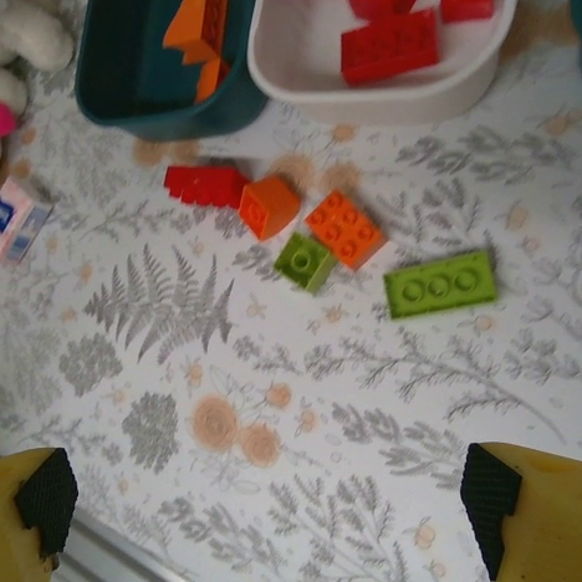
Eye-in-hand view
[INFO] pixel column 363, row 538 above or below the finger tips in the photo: below
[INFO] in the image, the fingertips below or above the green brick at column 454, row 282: below
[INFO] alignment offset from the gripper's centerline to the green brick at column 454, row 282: 11.7 centimetres to the right, then 5.3 centimetres down
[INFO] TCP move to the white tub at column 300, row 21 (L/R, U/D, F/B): 2.9 centimetres to the right, then 9.7 centimetres up, then 34.5 centimetres forward
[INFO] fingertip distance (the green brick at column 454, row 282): 23.6 centimetres
